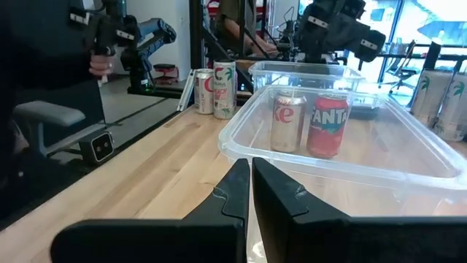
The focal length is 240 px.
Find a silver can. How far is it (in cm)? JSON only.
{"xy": [205, 74], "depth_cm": 64.6}
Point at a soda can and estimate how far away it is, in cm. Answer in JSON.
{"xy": [435, 79], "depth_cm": 55.6}
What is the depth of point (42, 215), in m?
0.311
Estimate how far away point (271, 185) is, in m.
0.080
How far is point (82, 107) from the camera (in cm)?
258.3
